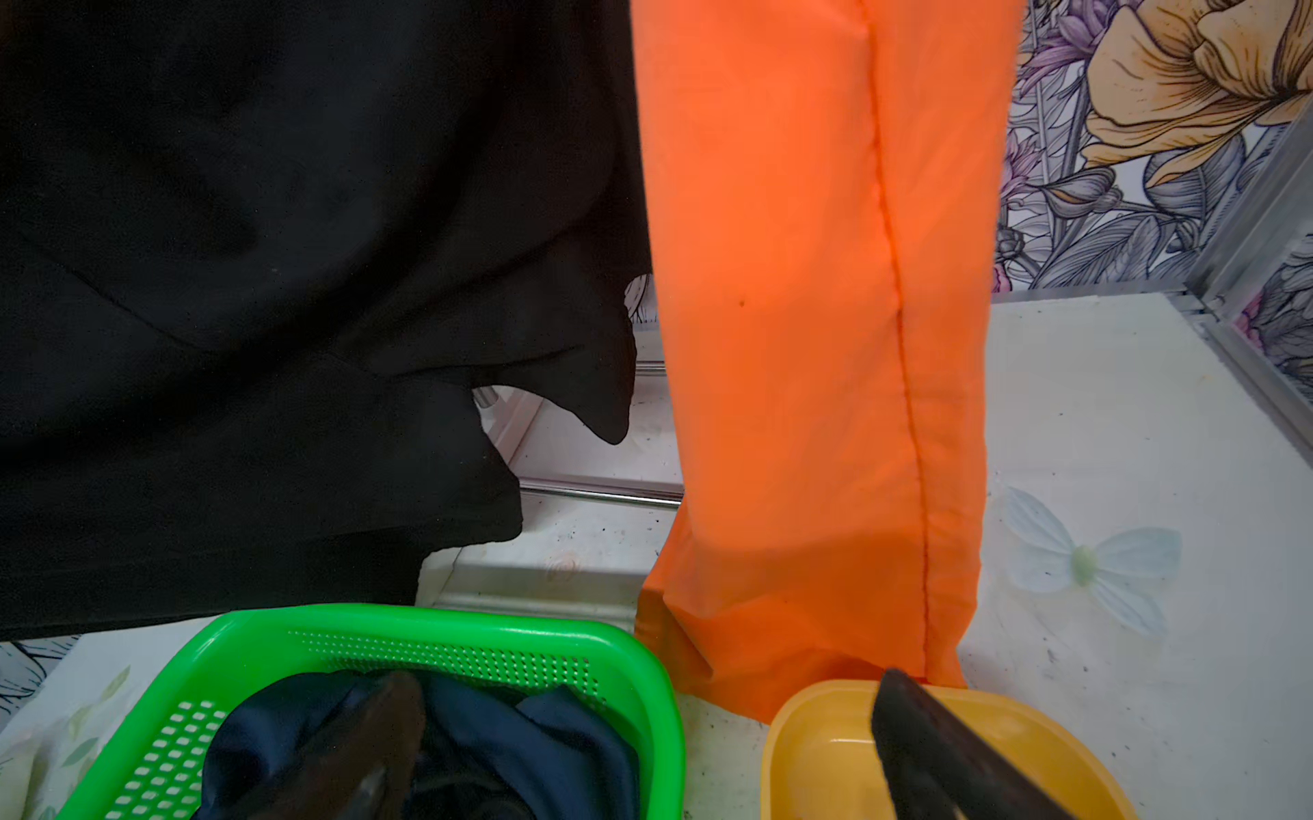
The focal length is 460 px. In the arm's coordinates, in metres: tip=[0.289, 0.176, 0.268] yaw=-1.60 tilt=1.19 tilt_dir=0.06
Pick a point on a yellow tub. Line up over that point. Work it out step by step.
Yellow tub: pixel (823, 778)
Where the gripper would land: (739, 806)
Offset right in the picture ≈ 0.053 m
Offset up in the picture ≈ 0.012 m
Picture right, in the arm's axes = (cos(yaw), sin(yaw)) = (cos(-1.60), sin(-1.60)) = (-0.029, -1.000)
Picture up, in the arm's axes = (-sin(yaw), cos(yaw)) = (1.000, -0.029)
Move = offset right × picture right + offset up × picture up = 0.053 × (-0.029, -1.000) + 0.012 × (1.000, -0.029) = (0.010, -0.053) m
New position = tip + move = (0.289, 0.176) + (0.010, -0.053) = (0.299, 0.123) m
Length of the move = √(0.010² + (-0.053)²) = 0.054 m
Lined up before moving (within 0.02 m)? 0.054 ≥ 0.02, so no
